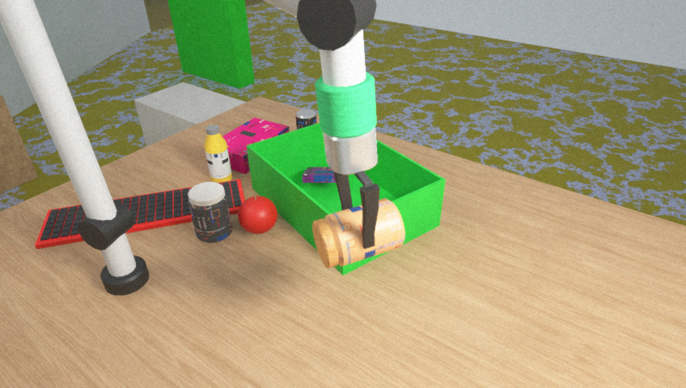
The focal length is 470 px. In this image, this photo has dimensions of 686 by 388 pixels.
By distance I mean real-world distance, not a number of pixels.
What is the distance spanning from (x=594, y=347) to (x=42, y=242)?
1.060 metres

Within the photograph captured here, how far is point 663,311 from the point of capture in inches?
31.95

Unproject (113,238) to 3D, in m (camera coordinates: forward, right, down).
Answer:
(0.793, -0.390, 0.076)

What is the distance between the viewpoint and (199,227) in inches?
37.55

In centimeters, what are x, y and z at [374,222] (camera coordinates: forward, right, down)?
(55.6, 3.8, 3.4)

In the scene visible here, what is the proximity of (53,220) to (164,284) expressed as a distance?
35.0 centimetres

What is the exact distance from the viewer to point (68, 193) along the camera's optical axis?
3.744 ft

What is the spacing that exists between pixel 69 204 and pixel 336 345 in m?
0.756

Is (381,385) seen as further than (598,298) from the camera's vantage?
No

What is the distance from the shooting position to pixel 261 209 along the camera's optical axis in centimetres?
95.9

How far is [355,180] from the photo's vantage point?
1.171 meters

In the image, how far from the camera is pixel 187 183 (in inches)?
46.14

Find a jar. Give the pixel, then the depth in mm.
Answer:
(348, 234), 581 mm

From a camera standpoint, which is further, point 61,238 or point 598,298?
point 61,238

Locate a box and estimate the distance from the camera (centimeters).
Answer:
(319,175), 110.0 centimeters

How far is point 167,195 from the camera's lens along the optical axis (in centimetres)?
110.1

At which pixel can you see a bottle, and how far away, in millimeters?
(217, 155), 1128 millimeters

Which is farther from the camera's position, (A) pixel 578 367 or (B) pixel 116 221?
(B) pixel 116 221

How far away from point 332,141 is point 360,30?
121 millimetres

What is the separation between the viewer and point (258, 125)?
52.16 inches
